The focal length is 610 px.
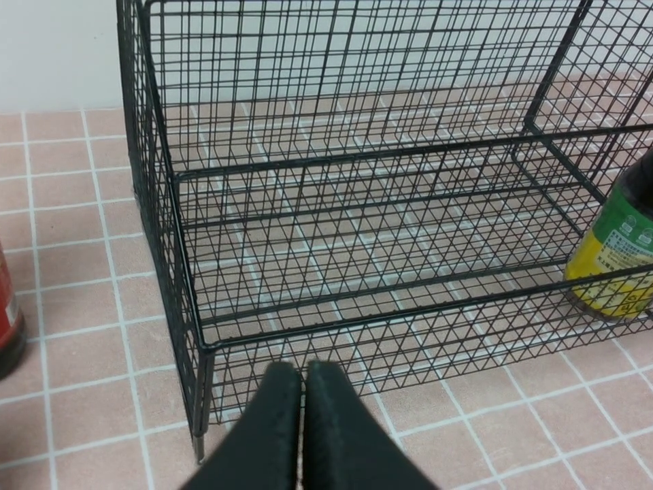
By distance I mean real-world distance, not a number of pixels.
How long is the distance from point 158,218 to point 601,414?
31.2cm

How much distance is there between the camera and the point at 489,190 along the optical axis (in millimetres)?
547

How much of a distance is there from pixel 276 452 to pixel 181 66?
50.7cm

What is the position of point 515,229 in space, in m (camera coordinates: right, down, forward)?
(0.160, -0.013, 0.532)

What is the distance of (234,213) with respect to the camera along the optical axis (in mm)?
471

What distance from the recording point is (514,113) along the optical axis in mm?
675

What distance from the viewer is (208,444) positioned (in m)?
0.34

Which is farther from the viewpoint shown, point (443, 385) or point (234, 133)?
point (234, 133)

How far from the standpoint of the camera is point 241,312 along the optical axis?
1.330ft

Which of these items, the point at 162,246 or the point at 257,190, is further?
the point at 257,190

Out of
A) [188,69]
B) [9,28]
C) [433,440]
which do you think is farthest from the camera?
[188,69]

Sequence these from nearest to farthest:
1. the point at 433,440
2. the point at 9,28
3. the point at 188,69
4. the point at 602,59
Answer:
the point at 433,440 → the point at 9,28 → the point at 188,69 → the point at 602,59

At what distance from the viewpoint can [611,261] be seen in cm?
36.6

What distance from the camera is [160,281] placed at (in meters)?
0.41

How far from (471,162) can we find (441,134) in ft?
0.16

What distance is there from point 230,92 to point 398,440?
35.8 cm

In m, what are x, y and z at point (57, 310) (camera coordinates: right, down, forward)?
(-0.172, 0.042, 0.386)

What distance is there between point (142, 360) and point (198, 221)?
12.8 cm

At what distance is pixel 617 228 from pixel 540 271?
0.475 feet

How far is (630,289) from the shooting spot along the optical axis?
1.234 ft

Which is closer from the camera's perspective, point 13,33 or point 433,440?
point 433,440

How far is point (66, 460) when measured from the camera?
32.1cm

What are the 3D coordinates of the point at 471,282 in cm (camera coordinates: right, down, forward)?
(10.9, 2.9, 47.3)
